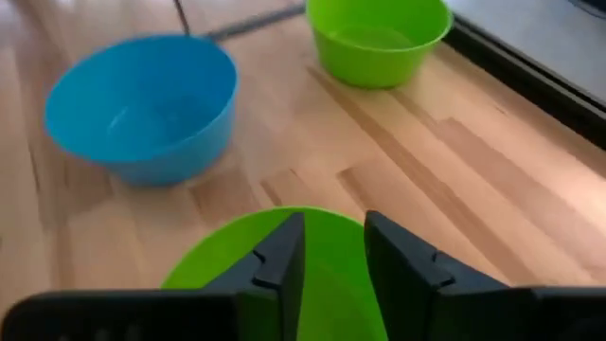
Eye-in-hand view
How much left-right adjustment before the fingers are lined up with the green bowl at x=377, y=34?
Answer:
Right by 5.9 cm.
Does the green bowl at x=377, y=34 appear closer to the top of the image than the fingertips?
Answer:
Yes.
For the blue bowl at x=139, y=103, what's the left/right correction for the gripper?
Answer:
Left by 14.8 cm.
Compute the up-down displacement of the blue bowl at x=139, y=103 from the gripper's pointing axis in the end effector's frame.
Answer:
Up by 2.1 cm.
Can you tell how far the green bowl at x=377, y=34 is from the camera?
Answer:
30.9 cm.
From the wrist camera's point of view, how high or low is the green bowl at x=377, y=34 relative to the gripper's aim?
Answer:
Up by 7.7 cm.
